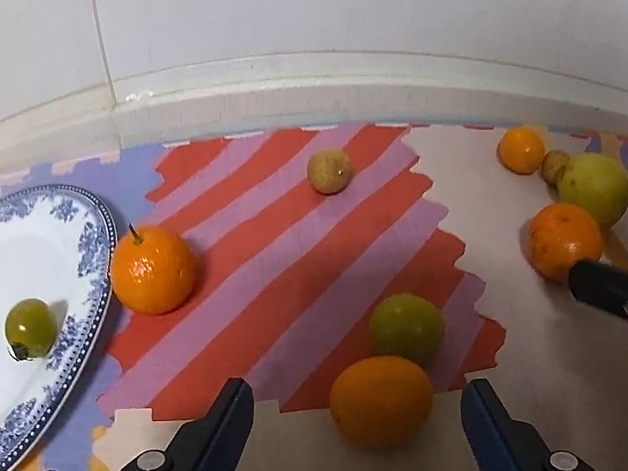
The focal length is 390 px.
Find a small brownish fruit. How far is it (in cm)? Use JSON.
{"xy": [328, 170], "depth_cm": 20.8}
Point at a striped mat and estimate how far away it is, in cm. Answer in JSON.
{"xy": [298, 261], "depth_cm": 18.9}
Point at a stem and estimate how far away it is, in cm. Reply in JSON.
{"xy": [134, 232], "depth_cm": 14.4}
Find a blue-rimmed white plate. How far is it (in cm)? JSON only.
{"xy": [64, 375], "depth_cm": 12.7}
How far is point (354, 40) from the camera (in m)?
0.226
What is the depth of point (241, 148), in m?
0.242
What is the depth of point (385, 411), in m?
0.121
